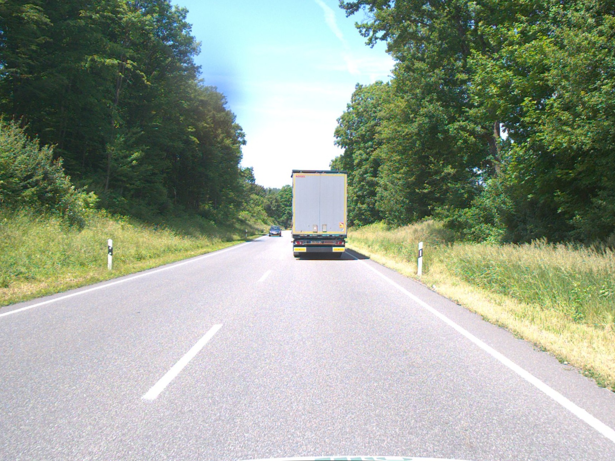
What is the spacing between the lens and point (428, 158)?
51.5 meters

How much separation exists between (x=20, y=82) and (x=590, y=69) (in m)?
41.8

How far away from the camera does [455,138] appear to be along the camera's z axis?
90.7ft

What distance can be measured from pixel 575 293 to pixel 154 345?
788cm

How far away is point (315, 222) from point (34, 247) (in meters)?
11.3

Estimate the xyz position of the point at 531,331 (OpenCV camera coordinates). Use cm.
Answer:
(322, 139, 882)

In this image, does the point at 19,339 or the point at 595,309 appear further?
the point at 595,309

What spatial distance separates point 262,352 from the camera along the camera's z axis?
757 centimetres

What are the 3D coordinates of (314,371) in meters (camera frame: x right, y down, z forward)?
(0.08, 1.43, 6.58)

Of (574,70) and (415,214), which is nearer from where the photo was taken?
(574,70)

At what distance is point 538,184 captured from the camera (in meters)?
18.3

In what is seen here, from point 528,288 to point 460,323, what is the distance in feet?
14.0

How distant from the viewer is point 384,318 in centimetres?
1051

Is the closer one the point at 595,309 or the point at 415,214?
the point at 595,309

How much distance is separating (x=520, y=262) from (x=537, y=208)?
25.9 feet

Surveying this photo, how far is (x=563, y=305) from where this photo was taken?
11889mm

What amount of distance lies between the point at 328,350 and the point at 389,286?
8656mm

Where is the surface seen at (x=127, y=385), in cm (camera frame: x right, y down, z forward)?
(-175, 144, 612)

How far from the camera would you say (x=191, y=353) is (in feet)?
25.0

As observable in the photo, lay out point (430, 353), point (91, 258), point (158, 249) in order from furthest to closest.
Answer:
point (158, 249), point (91, 258), point (430, 353)

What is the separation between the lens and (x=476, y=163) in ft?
99.2

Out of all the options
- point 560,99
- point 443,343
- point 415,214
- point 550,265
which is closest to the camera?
point 443,343

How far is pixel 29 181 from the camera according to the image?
28.0 meters
